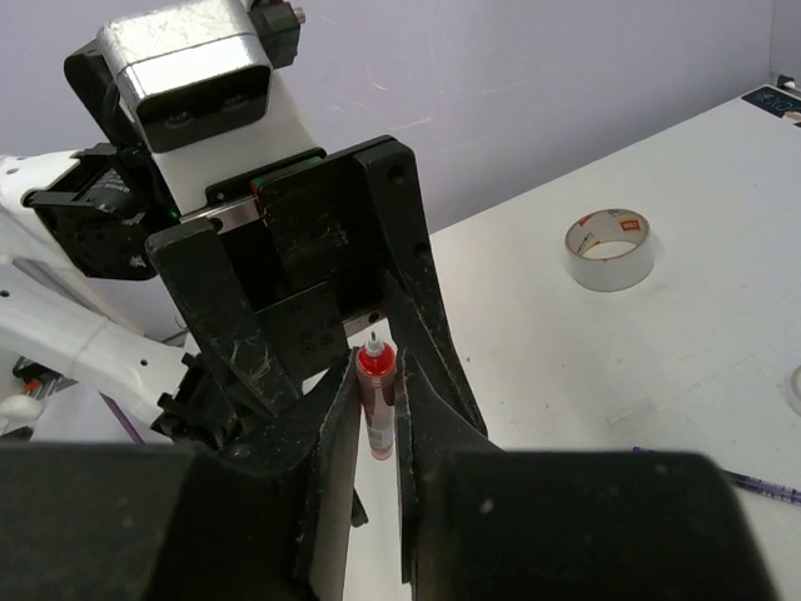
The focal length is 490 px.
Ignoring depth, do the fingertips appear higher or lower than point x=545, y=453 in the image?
higher
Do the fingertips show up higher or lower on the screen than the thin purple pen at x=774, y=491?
higher
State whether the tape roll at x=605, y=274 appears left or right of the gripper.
right
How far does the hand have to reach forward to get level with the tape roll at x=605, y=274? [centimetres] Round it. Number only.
26
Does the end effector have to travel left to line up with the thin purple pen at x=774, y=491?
no
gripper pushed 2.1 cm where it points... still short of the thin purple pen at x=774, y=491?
yes
